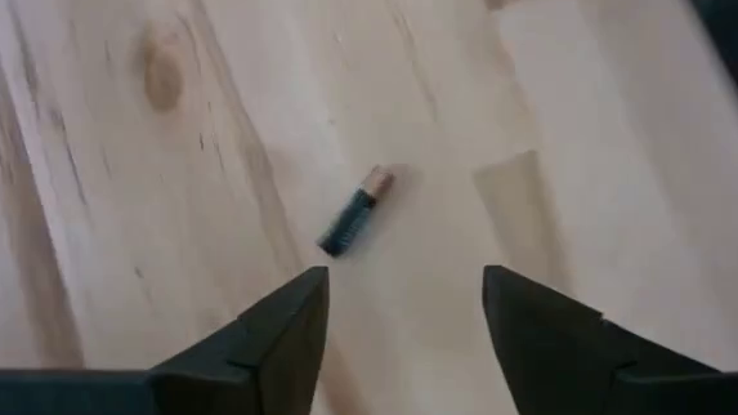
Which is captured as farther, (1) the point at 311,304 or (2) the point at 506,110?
(2) the point at 506,110

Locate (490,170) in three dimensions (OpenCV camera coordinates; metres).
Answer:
(0.056, -0.017, 0.192)

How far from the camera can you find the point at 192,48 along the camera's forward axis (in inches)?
7.64

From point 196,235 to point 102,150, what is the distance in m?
0.06

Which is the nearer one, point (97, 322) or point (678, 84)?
point (97, 322)

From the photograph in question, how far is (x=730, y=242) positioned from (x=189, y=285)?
248mm

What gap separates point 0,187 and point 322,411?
6.68 inches

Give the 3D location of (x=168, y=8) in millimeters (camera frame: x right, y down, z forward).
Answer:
(-94, -93, 196)

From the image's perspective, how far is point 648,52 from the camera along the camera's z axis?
203 millimetres

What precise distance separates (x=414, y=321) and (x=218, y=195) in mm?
102

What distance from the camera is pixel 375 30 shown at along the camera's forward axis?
0.652 ft

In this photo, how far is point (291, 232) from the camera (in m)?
0.18

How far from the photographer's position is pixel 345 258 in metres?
0.18

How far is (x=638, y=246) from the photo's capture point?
0.622ft

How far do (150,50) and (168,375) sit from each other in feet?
0.65

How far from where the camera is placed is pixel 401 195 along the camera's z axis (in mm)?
188

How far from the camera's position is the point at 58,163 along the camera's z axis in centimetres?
18.4

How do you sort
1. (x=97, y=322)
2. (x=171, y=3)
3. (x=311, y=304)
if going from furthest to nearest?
1. (x=171, y=3)
2. (x=97, y=322)
3. (x=311, y=304)

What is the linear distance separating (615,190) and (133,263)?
0.720 feet

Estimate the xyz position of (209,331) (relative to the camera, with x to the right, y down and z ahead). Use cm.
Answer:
(-6.8, 5.3, 17.7)

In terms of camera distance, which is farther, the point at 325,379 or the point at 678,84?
the point at 678,84

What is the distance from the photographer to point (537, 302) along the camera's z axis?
82mm

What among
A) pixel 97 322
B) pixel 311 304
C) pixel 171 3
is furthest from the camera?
pixel 171 3
